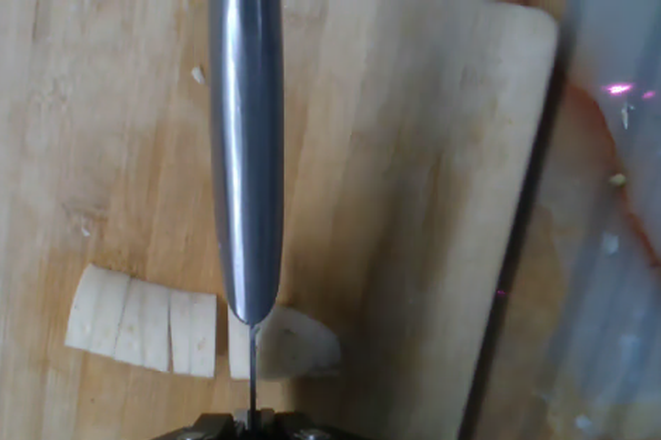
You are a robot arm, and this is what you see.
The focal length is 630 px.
- If the camera pans left, will the white radish seen at (197, 333) drift toward the middle of the frame?
A. yes
B. no
- A
- If you slide a card upward over the picture from the bottom, which of the knife seen at (246, 155) or the white radish seen at (197, 333) disappears sooner?
A. the knife
B. the white radish
- B
